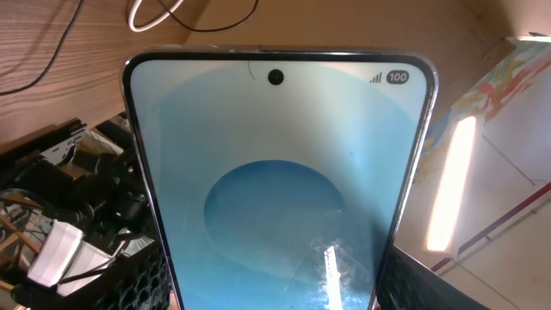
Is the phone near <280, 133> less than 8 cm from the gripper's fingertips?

Yes

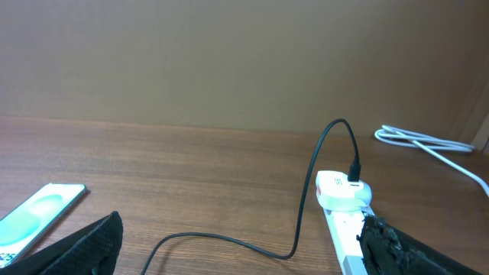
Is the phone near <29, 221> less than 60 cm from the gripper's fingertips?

Yes

